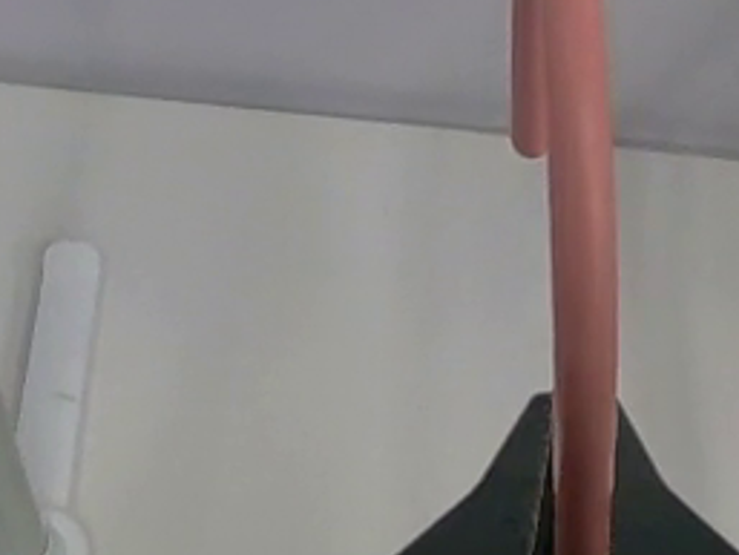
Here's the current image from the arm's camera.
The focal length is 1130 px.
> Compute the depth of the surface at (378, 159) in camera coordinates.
It's about 29.1 inches away.
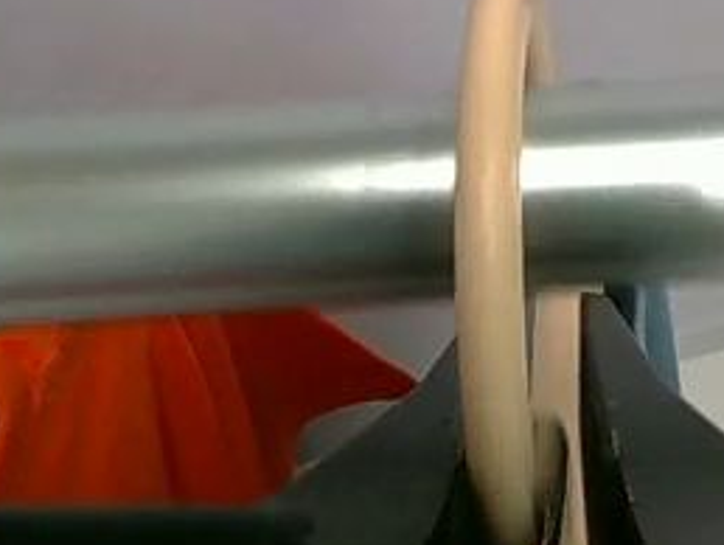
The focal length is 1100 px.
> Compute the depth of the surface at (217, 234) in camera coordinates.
It's about 5.1 inches away.
